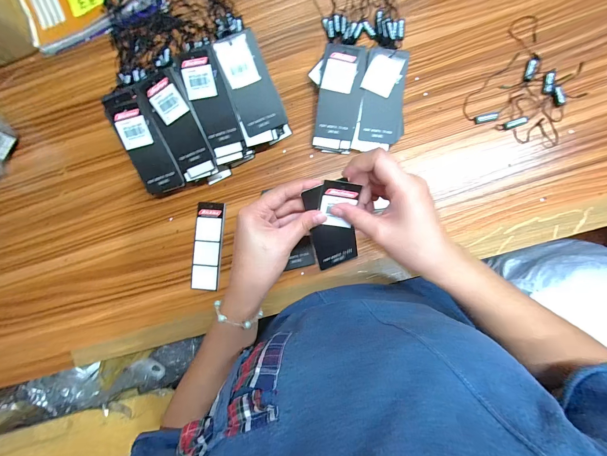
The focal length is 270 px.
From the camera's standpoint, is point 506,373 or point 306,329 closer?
point 506,373

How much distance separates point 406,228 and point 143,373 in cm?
49.4

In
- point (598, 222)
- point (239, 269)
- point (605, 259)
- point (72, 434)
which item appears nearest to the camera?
point (239, 269)

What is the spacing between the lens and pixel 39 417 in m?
0.439

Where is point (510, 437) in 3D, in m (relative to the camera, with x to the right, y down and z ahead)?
(0.115, 0.116, 0.147)

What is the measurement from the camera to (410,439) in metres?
0.158

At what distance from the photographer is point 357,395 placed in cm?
18.6

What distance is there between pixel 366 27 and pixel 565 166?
0.310m

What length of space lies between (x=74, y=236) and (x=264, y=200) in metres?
0.340

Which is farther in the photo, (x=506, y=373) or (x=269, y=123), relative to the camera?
(x=269, y=123)

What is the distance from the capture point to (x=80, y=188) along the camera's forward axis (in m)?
0.391

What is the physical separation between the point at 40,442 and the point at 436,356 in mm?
548

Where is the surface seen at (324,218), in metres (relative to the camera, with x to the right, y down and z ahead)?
(0.020, -0.010, 0.259)

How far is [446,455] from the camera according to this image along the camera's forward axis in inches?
5.84

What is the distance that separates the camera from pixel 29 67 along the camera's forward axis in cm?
41.0

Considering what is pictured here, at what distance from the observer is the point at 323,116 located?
34.3 cm

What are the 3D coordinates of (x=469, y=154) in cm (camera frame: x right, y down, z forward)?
(21.7, -9.6, 34.7)

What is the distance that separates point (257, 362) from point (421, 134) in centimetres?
33.5

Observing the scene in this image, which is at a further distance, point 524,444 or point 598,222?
point 598,222

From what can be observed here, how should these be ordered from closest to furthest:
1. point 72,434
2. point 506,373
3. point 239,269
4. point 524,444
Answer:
point 524,444, point 506,373, point 239,269, point 72,434

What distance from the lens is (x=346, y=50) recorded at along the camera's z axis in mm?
323

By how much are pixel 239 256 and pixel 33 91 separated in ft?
1.494

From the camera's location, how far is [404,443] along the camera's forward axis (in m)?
0.157
